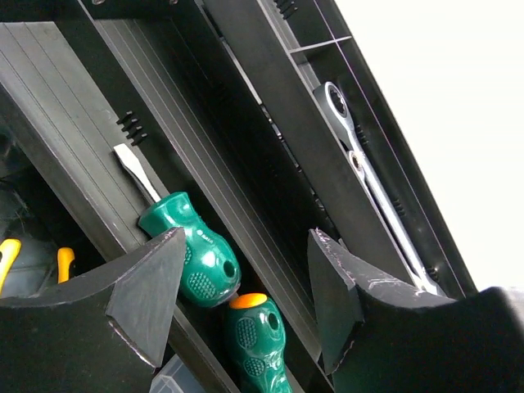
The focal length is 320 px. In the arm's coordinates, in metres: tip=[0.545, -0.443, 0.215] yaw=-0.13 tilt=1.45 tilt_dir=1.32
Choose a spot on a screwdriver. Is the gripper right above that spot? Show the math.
Screwdriver: at (210, 282)
Where the gripper would land: (218, 245)
Offset right in the image ~ 0.000 m
Offset up in the image ~ -0.017 m
Image right, in the arm's axes = (cos(yaw), sin(yaw)) = (cos(-0.13), sin(-0.13)) = (0.992, -0.130)
Image up, in the arm's axes = (-sin(yaw), cos(yaw)) = (0.130, 0.992)
Move = offset right * image right + offset up * image up = 0.000 * (0.992, -0.130) + (-0.017) * (0.130, 0.992) = (-0.002, -0.017) m
New position = tip + move = (0.545, -0.443) + (-0.002, -0.017) = (0.543, -0.460) m
Distance to move = sqrt((-0.002)**2 + (-0.017)**2) = 0.017 m
Lined up (within 0.02 m)? 0.017 < 0.02, so yes
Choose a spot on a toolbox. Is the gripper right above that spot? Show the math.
Toolbox: at (205, 85)
Where the gripper would land: (218, 245)
Offset right in the image ~ -0.007 m
Offset up in the image ~ 0.125 m
Image right, in the arm's axes = (cos(yaw), sin(yaw)) = (cos(-0.13), sin(-0.13)) = (0.992, -0.130)
Image up, in the arm's axes = (-sin(yaw), cos(yaw)) = (0.130, 0.992)
Move = offset right * image right + offset up * image up = -0.007 * (0.992, -0.130) + 0.125 * (0.130, 0.992) = (0.009, 0.125) m
New position = tip + move = (0.545, -0.443) + (0.009, 0.125) = (0.554, -0.318) m
Distance to move = sqrt(0.009**2 + 0.125**2) = 0.125 m
Lined up (within 0.02 m)? 0.125 >= 0.02, so no
